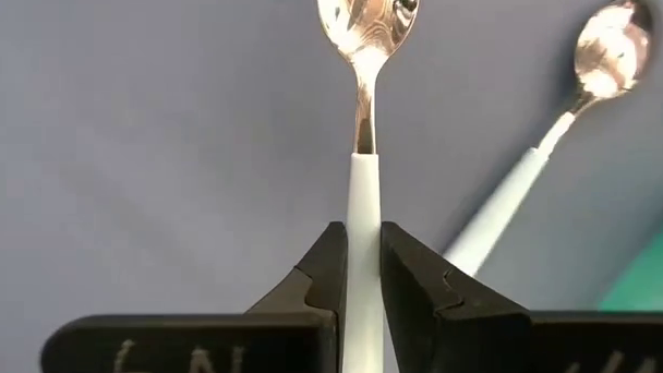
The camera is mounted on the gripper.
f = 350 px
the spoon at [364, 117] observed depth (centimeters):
11
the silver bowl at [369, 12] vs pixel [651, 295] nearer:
silver bowl at [369, 12]
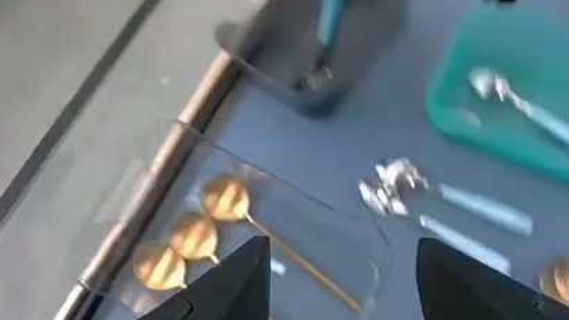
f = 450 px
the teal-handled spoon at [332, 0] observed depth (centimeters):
54
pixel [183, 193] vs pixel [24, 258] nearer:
pixel [183, 193]
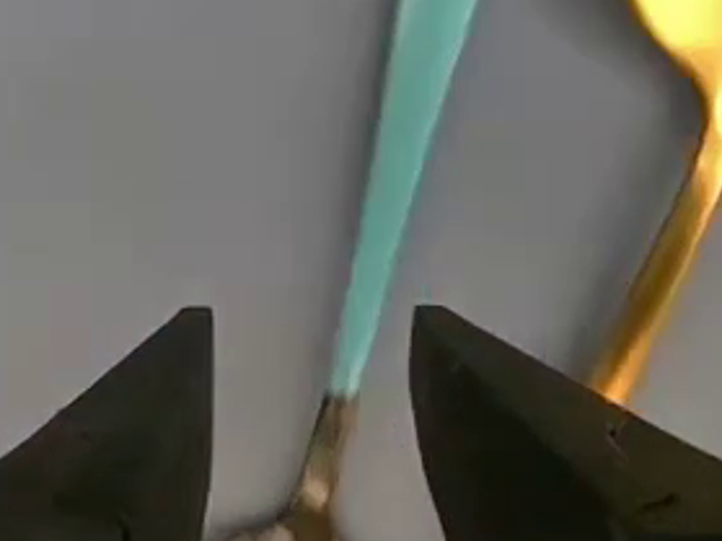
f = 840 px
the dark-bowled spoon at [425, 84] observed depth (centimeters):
12
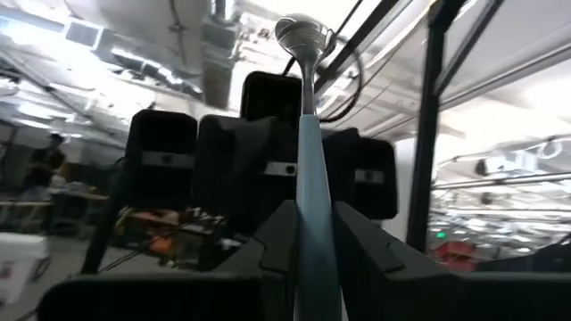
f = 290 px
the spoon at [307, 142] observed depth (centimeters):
11
